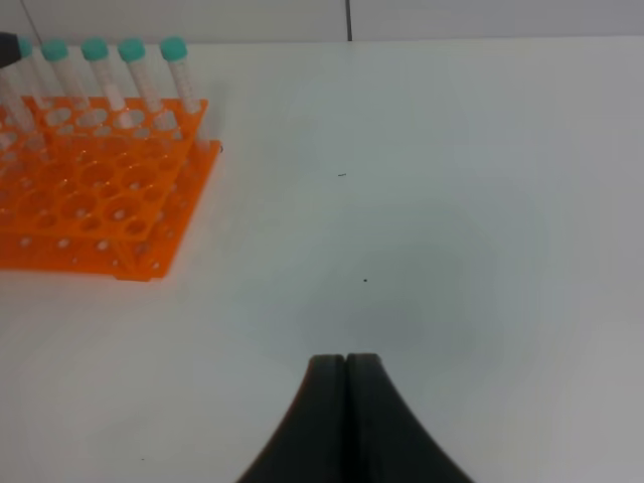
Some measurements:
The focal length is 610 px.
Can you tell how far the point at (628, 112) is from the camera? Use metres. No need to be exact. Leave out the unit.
0.58
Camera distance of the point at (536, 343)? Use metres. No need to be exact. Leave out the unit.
0.43
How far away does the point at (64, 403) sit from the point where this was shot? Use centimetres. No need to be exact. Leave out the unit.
43
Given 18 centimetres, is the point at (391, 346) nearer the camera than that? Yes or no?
no
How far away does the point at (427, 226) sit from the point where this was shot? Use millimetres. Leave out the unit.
509
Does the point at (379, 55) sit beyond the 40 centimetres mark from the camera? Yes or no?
yes
